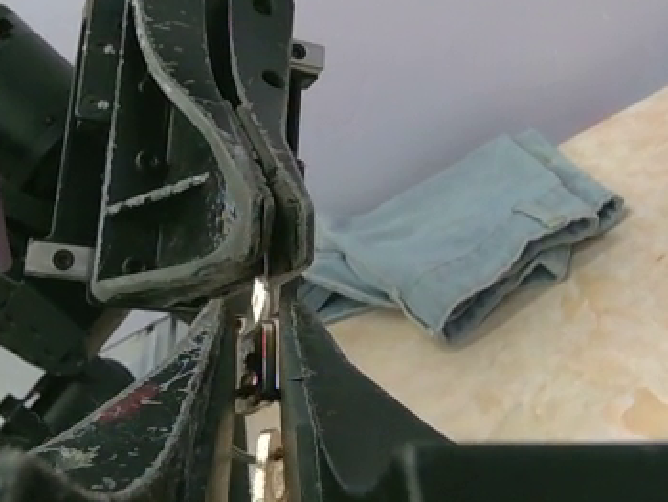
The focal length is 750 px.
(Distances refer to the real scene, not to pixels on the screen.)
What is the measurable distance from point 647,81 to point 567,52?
90 millimetres

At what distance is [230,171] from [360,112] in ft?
1.92

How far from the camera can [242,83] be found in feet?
0.65

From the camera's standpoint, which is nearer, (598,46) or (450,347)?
(450,347)

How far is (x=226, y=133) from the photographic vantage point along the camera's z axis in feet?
0.54

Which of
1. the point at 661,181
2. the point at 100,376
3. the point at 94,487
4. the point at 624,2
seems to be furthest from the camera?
the point at 624,2

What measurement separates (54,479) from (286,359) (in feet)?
0.25

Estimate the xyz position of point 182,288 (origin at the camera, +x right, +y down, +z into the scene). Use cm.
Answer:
(-3.4, 0.8, 16.9)

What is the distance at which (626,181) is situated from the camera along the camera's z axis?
0.60 m

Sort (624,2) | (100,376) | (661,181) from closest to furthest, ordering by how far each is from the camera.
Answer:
(100,376)
(661,181)
(624,2)

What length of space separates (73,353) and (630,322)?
33.2 cm

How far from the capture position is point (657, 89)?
2.473 feet

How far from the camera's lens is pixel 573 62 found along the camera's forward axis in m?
0.73

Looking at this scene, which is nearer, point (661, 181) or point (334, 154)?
point (661, 181)

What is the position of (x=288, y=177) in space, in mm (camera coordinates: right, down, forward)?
(-10, -15, 154)

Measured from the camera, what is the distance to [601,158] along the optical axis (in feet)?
2.12

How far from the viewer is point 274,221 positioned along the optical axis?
146mm

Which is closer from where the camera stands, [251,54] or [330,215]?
[251,54]

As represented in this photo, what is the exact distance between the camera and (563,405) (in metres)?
0.45

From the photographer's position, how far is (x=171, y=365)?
106 millimetres

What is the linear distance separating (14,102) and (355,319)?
39.6 centimetres

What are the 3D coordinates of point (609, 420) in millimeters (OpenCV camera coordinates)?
(150, 92, 425)

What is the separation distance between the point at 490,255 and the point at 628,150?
0.609 feet
